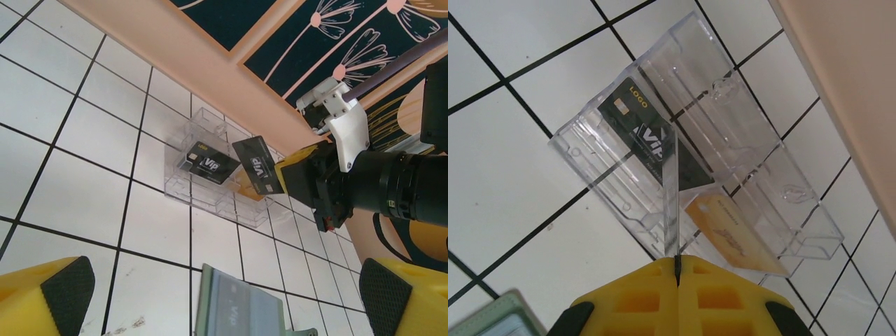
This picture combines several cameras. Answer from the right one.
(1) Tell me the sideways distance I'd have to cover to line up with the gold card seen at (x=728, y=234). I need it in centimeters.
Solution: Right by 4.2 centimeters
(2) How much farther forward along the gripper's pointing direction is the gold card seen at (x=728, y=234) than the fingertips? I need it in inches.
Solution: 4.1 inches
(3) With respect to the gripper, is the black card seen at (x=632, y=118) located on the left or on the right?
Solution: Left
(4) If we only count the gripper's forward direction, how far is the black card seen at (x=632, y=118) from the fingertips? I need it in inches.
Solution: 4.6 inches
